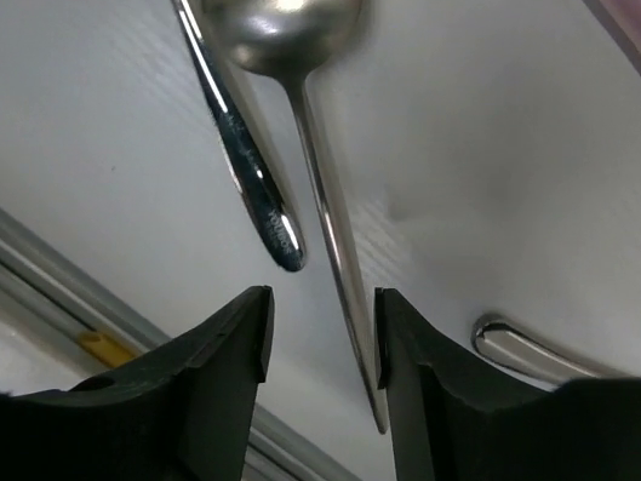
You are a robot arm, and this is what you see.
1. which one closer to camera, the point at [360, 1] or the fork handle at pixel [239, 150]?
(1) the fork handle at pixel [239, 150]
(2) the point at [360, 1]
(2) the point at [360, 1]
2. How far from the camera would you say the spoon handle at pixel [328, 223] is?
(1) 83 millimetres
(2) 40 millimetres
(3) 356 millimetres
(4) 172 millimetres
(4) 172 millimetres
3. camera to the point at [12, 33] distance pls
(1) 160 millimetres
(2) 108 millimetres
(1) 160 millimetres
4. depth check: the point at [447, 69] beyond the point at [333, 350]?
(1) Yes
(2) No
(2) No
